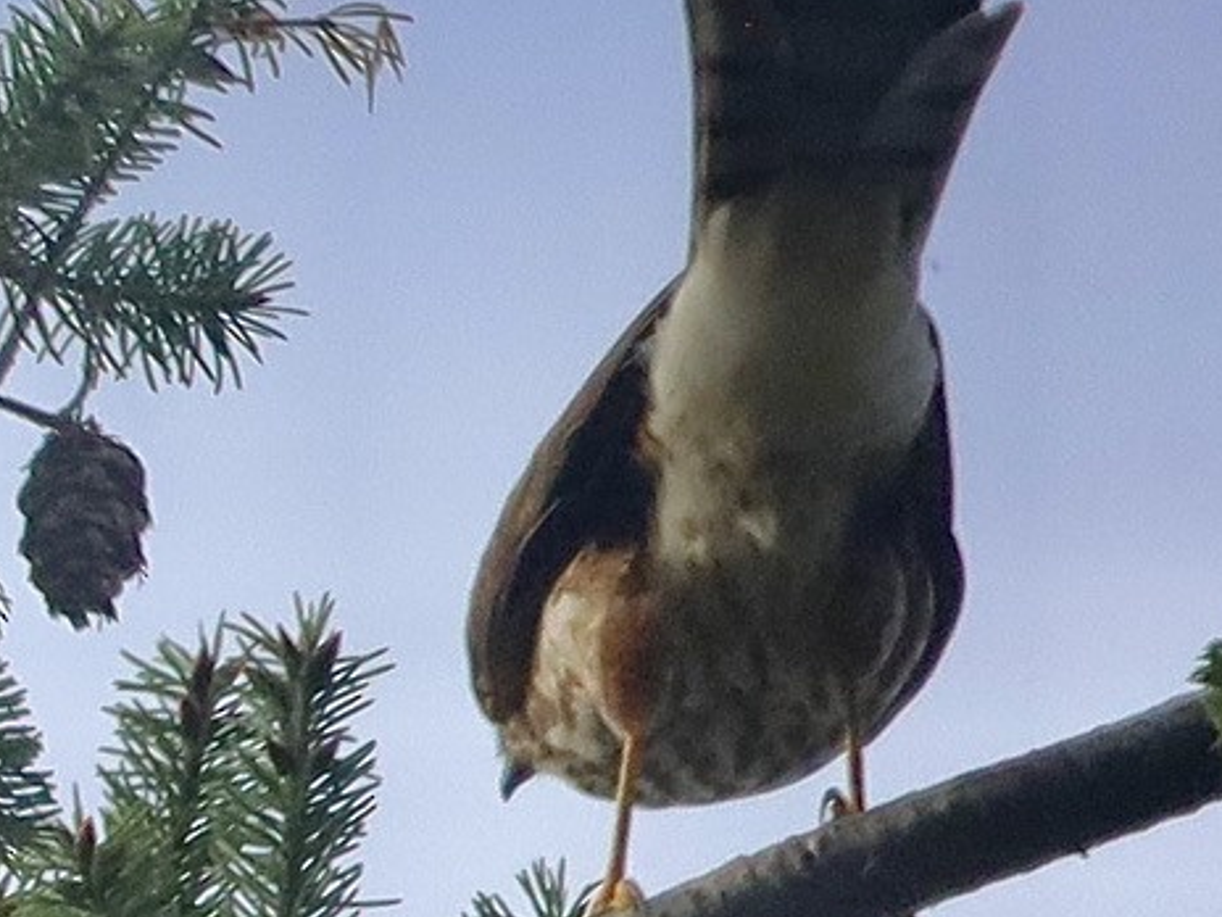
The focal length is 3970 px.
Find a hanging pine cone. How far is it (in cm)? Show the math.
Pixel: (82, 520)
Edges: (82, 422), (82, 623)
Size in pixels = 623 − 422 = 201 px
Real size ≈ 5.8 cm
Distance = focal length × real size ÷ size in pixels = 3970 × 5.8 ÷ 201 = 114.6 cm
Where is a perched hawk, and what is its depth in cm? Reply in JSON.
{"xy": [759, 409], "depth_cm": 107.3}
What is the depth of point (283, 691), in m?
0.782
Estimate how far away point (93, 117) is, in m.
1.187
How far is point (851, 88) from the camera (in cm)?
99.8
